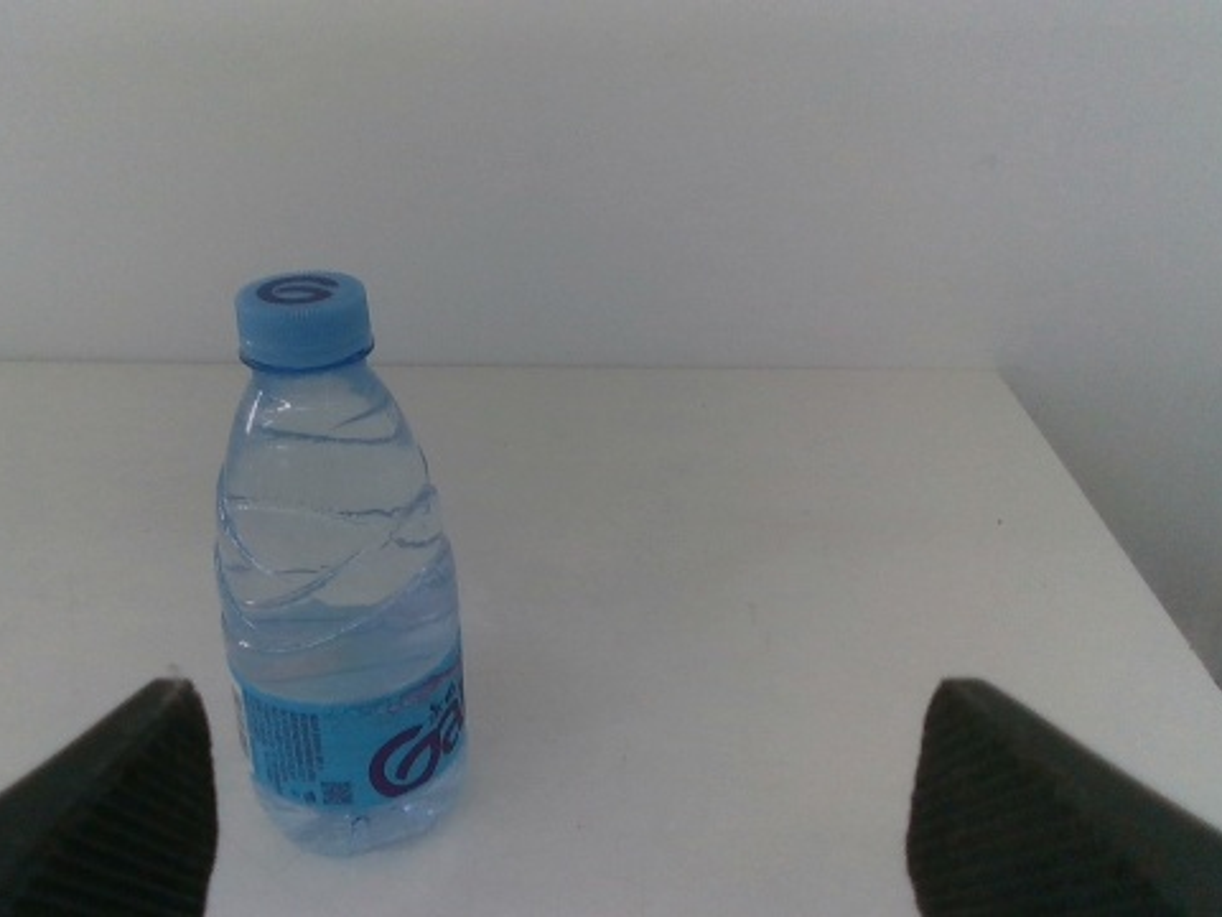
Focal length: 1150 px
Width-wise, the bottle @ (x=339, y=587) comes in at 6.5 cm.
